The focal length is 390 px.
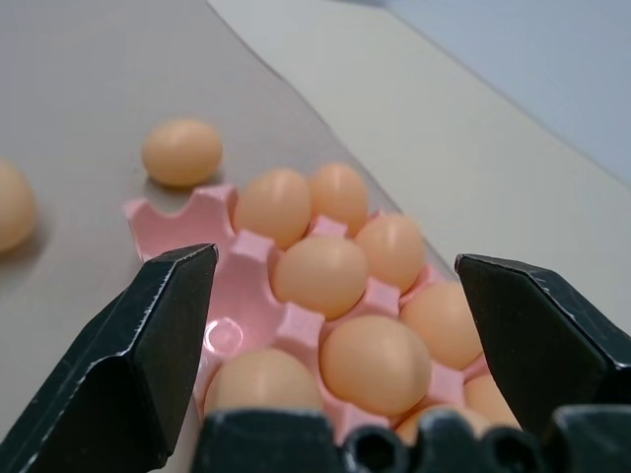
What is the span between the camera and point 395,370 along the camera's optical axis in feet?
0.471

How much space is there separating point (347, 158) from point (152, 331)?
11.23 inches

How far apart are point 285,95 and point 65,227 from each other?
245 mm

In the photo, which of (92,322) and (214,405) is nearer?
(92,322)

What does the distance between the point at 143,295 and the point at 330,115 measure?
1.107ft

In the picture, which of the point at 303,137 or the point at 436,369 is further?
the point at 303,137

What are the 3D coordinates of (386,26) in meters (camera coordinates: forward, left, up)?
(0.701, -0.140, 0.382)

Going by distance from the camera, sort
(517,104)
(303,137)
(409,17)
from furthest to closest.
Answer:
1. (409,17)
2. (517,104)
3. (303,137)

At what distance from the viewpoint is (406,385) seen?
0.142 metres

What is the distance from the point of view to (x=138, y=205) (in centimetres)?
18.3

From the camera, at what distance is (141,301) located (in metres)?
0.065

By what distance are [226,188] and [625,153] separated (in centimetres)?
55.6

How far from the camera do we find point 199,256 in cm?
8.8

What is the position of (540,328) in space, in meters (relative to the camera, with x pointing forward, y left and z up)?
(0.070, -0.042, -0.017)

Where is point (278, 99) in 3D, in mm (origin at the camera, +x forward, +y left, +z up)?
(364, 29, 129)

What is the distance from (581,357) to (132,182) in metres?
0.233

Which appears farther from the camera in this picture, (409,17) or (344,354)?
(409,17)

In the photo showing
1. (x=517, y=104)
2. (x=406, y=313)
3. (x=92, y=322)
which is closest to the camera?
(x=92, y=322)

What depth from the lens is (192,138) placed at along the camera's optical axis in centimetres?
22.6

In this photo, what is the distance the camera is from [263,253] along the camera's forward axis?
180 mm

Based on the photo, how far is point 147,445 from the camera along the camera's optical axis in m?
0.065

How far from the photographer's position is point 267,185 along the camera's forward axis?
7.94 inches

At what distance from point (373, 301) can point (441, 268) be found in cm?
11.1
